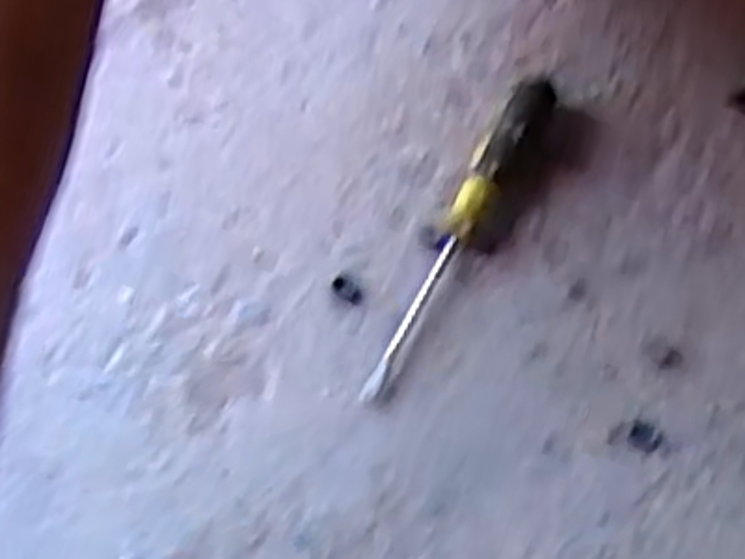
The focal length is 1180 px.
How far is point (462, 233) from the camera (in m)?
0.598
